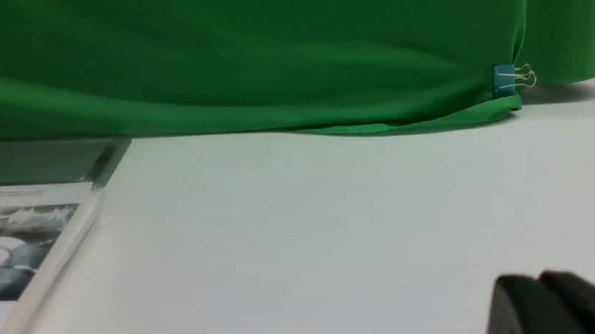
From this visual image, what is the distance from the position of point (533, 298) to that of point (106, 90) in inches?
24.01

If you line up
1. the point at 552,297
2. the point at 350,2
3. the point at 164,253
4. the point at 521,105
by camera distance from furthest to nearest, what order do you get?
the point at 521,105 > the point at 350,2 > the point at 164,253 > the point at 552,297

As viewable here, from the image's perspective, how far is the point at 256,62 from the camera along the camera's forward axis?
63.1 centimetres

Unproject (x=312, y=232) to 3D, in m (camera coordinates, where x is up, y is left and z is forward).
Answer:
(-0.047, -0.011, 0.475)

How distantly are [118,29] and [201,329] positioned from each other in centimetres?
34.9

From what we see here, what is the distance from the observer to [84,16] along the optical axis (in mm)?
625

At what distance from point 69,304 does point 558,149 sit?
0.41 meters

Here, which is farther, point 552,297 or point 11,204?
point 11,204

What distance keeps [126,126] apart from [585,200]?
42.5 centimetres

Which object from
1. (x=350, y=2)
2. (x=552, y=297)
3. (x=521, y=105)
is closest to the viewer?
(x=552, y=297)

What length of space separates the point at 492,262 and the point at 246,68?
313 mm

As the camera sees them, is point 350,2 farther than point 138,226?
Yes

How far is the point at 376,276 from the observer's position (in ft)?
1.39

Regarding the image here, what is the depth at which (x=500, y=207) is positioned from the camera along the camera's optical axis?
19.18 inches

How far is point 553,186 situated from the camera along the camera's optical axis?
0.51 meters

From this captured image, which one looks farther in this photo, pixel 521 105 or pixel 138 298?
pixel 521 105

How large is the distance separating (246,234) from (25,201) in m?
0.16

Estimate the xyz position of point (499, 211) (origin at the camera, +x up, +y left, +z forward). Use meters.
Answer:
(-0.033, -0.147, 0.483)

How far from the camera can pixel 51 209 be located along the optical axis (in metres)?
0.47

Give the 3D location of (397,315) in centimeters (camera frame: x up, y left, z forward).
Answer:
(-8.7, -5.8, 38.7)

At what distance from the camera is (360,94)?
638 mm

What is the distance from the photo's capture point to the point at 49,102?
0.65 metres

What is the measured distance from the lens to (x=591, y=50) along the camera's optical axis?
620 mm
